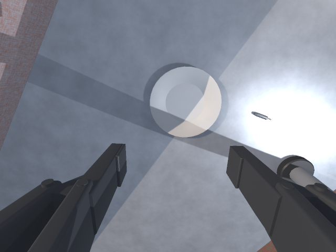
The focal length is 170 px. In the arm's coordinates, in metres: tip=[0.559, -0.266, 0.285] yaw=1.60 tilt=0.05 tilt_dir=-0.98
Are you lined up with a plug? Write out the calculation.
Plug: at (261, 116)
Spot straight below the gripper: (175, 95)
Offset right in the image ≈ 0.221 m
Offset up in the image ≈ -0.045 m
Image right, in the arm's axes = (cos(yaw), sin(yaw)) = (cos(1.60), sin(1.60)) = (-0.029, 1.000)
Image up, in the arm's axes = (-sin(yaw), cos(yaw)) = (-1.000, -0.029)
Move = offset right × image right + offset up × image up = 0.221 × (-0.029, 1.000) + (-0.045) × (-1.000, -0.029) = (0.039, 0.222) m
New position = tip + move = (0.559, -0.266) + (0.039, 0.222) = (0.598, -0.044) m
Length of the move = √(0.039² + 0.222²) = 0.225 m
Lined up (within 0.02 m)? 0.225 ≥ 0.02, so no
